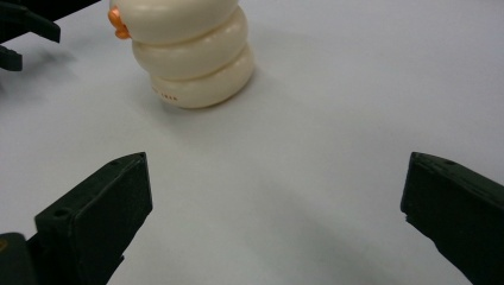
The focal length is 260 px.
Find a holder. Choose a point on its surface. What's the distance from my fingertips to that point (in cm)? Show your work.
Where the fingertips would meet: at (271, 157), depth ≈ 11.2 cm
Holder: at (194, 56), depth ≈ 19.5 cm
Ahead = object depth − fingertip depth = 19.5 − 11.2 = 8.3 cm
Right of the fingertips ≈ -5.2 cm
Down from the fingertips ≈ -7.2 cm
Distance = √(ahead² + right² + down²) = √(8.3² + (-5.2)² + (-7.2)²) = 12.2 cm
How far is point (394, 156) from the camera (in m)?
0.17
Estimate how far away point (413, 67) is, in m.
0.23
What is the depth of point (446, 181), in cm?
7.2
